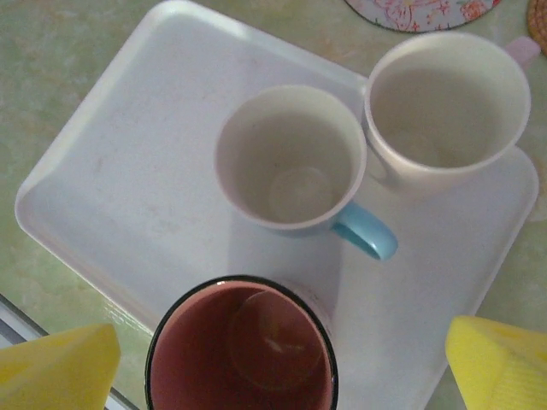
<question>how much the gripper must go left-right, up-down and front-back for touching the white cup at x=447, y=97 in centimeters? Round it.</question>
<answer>11 cm to the right, 5 cm up and 15 cm forward to reach the white cup at x=447, y=97.</answer>
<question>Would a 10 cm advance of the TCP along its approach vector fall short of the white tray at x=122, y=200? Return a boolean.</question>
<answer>True</answer>
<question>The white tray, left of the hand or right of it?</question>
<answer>Left, I think.</answer>
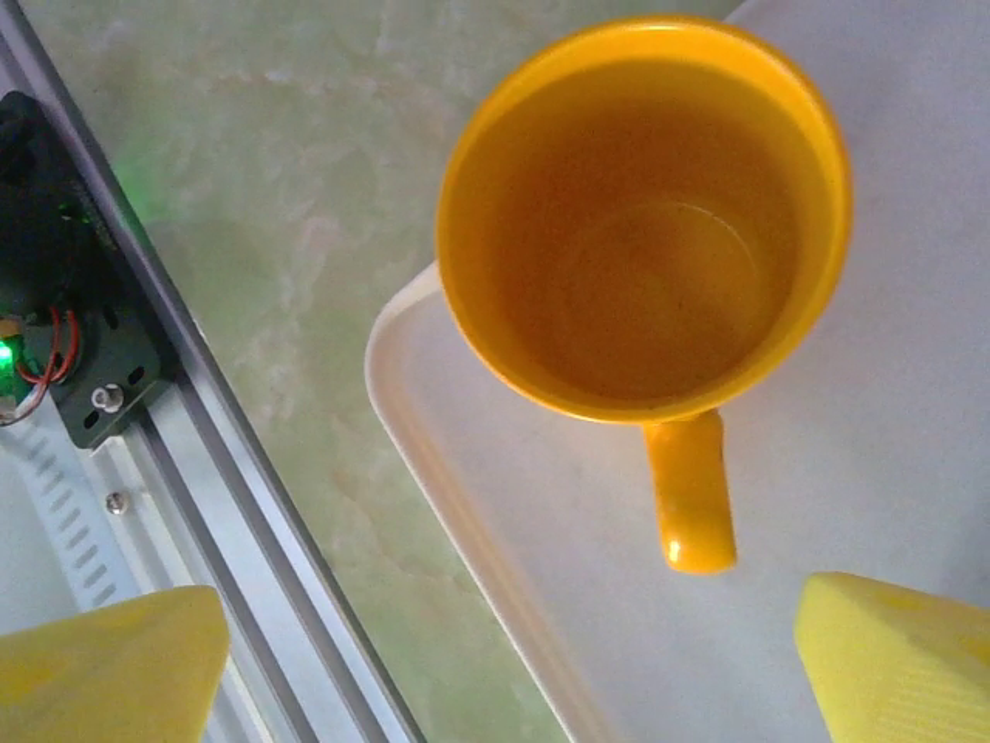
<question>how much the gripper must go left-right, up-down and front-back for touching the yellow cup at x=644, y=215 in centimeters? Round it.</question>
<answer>5 cm to the right, 4 cm up and 14 cm forward to reach the yellow cup.</answer>
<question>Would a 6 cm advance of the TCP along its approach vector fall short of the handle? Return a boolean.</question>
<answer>False</answer>
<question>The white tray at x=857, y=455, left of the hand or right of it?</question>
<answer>Right, I think.</answer>
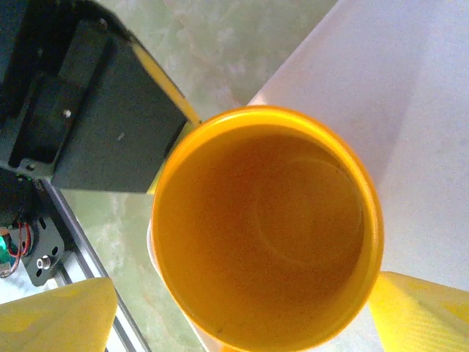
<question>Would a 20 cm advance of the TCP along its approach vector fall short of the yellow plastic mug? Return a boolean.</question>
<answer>False</answer>
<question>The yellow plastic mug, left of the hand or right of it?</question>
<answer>Right, I think.</answer>
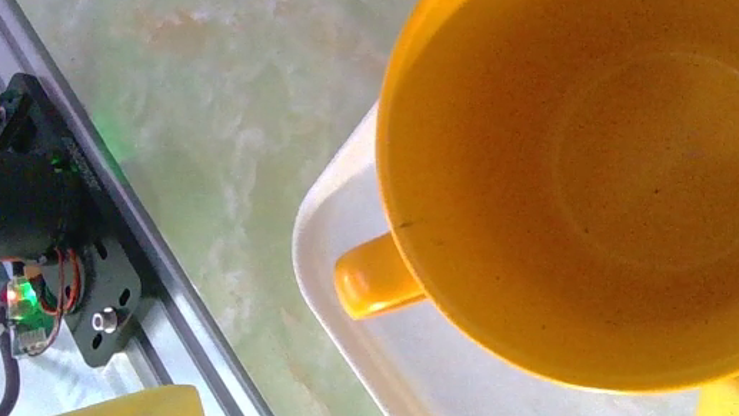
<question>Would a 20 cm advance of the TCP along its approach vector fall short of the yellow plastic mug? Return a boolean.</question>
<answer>False</answer>
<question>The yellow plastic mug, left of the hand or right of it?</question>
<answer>Right, I think.</answer>
